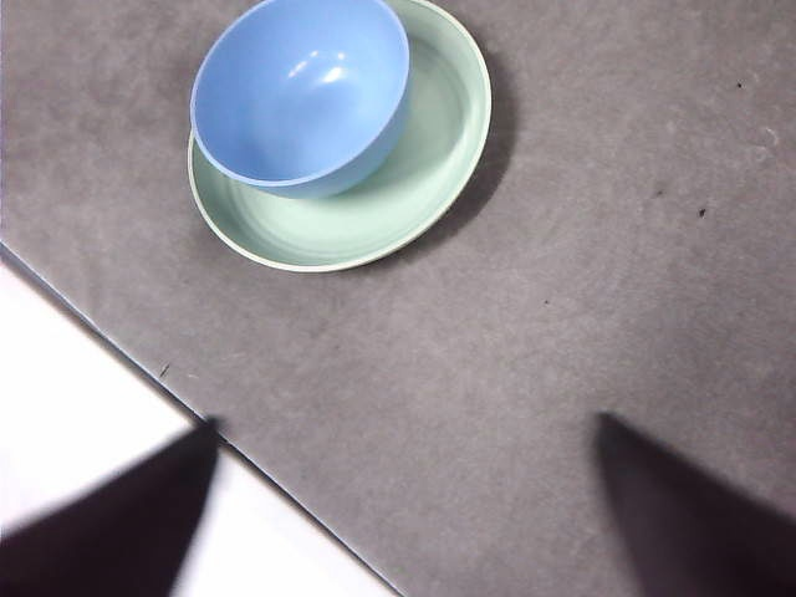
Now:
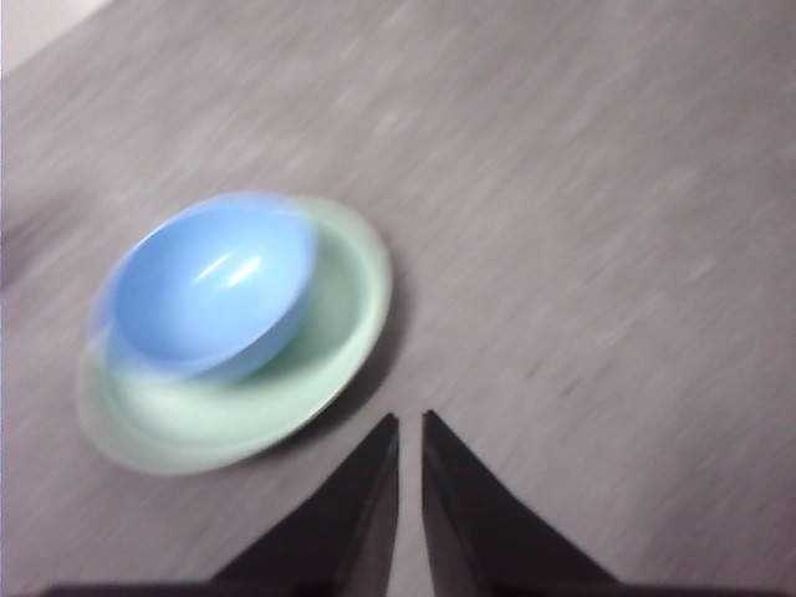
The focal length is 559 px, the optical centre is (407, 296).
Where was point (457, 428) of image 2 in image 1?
[565, 255]
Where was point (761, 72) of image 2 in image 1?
out of view
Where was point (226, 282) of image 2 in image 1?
[316, 84]
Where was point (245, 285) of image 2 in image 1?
[336, 88]
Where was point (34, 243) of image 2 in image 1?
[108, 33]
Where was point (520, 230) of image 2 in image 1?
[658, 26]
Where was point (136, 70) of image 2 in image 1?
out of view
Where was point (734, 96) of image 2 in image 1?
out of view
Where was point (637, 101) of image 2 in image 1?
out of view
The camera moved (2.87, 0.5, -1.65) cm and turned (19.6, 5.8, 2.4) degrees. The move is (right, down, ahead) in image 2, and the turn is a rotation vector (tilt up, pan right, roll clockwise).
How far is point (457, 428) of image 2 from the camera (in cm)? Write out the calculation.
Match in image 1: (565, 255)
Lens distortion: small
Corrected for the turn = (565, 255) rotated by (-19.6, -5.8, -2.4) degrees = (511, 443)
Parallax in x = 511 − 457 = 54 px
Pixels from centre = 511 − 407 = 104 px
Depth = (focal length × move right − pixels from centre × move ahead) / parallax = (559 × 2.87 − 104 × (-1.65)) / 54 = (1604.33 − (-171.6)) / 54 = 1775.93 / 54 = 32.9 cm
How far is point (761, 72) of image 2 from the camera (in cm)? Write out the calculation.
Match in image 1: out of view, so can't triangulate
Estimated depth ≈ 47.0 cm
